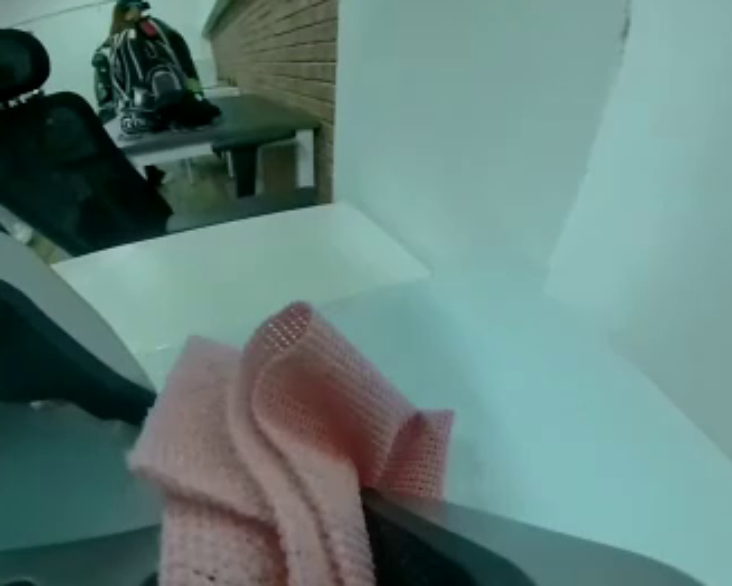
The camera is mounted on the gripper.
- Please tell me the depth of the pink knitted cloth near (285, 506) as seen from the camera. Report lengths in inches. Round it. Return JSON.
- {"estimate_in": 3}
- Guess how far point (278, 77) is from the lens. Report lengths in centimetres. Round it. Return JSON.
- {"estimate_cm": 133}
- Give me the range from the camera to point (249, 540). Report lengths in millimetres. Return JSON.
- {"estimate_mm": 65}
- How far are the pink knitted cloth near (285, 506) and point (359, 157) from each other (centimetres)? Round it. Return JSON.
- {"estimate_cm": 43}
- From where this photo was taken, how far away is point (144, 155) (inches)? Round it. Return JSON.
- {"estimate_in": 34}
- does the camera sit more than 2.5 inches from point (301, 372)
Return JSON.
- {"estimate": true}
